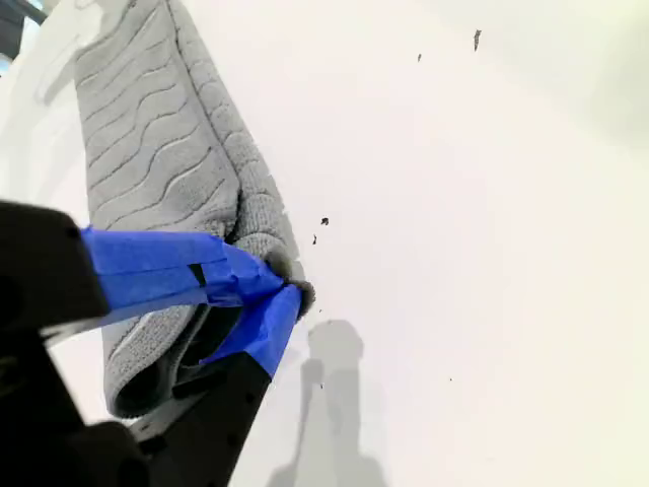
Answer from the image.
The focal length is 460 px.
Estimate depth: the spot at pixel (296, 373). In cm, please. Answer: 16 centimeters
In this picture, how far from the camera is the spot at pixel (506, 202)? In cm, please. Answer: 14 centimeters
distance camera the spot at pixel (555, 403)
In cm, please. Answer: 12 centimeters
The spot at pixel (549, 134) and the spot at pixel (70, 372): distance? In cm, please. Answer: 26 centimeters
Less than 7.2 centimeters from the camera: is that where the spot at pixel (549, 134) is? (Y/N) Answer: N
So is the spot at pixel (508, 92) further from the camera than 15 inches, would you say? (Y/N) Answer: N
